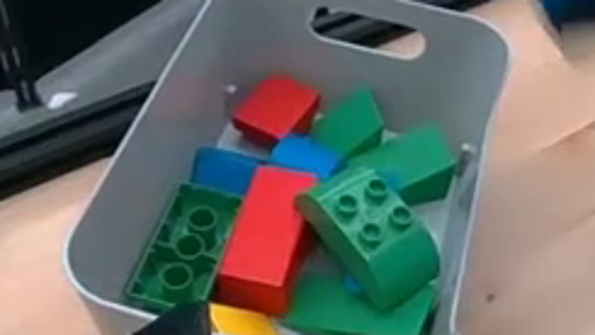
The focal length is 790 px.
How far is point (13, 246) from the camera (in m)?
0.36
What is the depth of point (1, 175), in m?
0.37
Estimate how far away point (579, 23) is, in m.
0.23
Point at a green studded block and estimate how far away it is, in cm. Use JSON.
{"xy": [176, 268], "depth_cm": 33.7}
